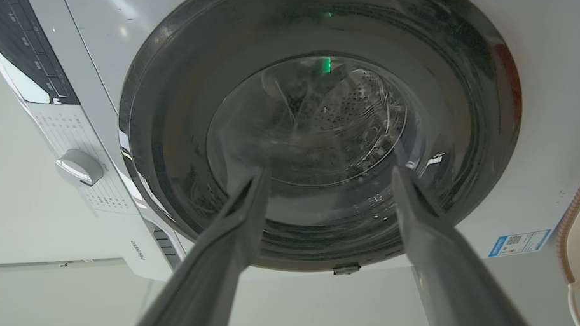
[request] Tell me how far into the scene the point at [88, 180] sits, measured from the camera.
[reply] 48.8 cm
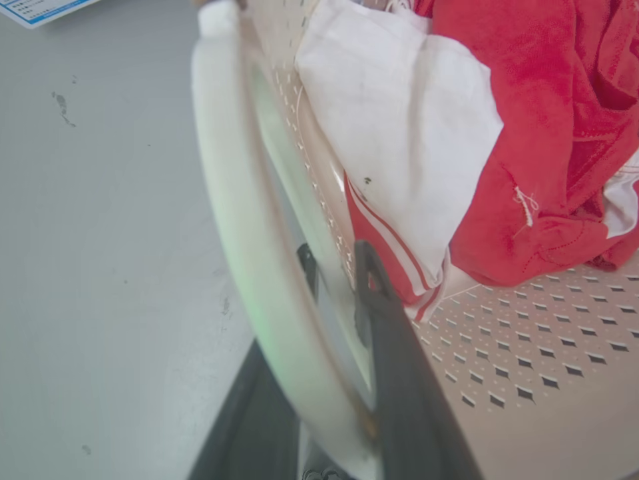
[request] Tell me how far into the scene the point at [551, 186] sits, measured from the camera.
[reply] 19.5 cm
